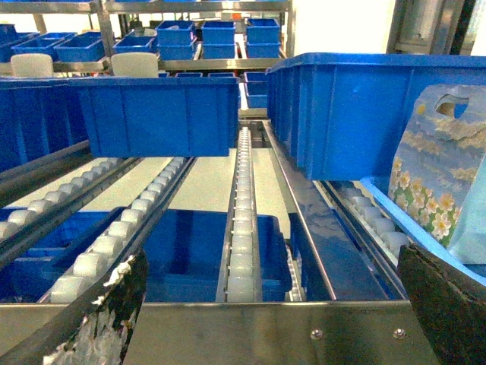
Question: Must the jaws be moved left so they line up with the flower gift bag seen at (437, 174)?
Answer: No.

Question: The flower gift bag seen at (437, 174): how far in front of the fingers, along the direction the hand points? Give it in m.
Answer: 0.214

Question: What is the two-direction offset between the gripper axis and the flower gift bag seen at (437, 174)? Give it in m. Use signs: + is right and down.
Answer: (0.195, 0.085)

